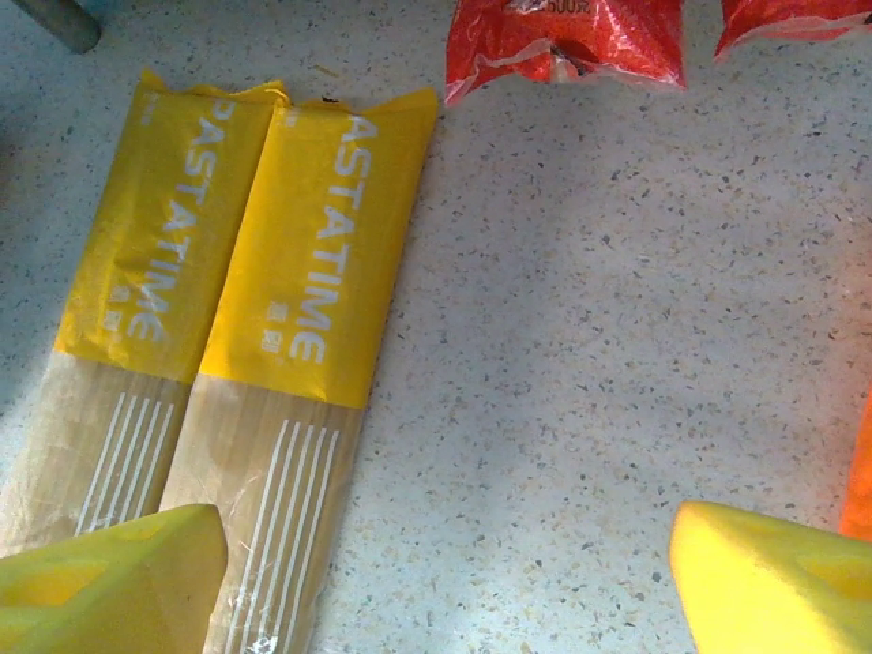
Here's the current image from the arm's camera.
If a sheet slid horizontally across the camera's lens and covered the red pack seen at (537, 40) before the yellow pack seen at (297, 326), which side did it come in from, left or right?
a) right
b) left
a)
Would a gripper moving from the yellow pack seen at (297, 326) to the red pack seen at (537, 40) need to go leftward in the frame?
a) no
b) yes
a)
